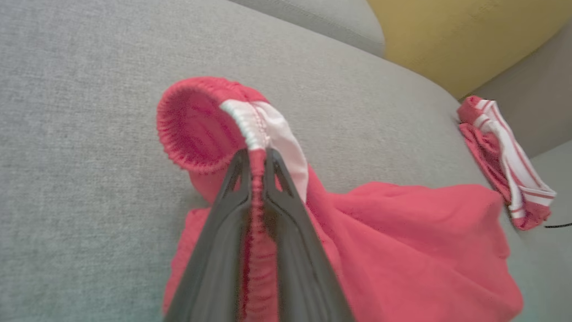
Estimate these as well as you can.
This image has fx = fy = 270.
### Verify: width of the red garment at <510, 172> > 5 in?
(1) Yes (2) No
2

### Estimate the distance from the camera to the red garment at <510, 172>.
(1) 8 in (2) 14 in (3) 25 in
2

### How long is the red garment at <510, 172> physically?
(1) 8 in (2) 4 in
1

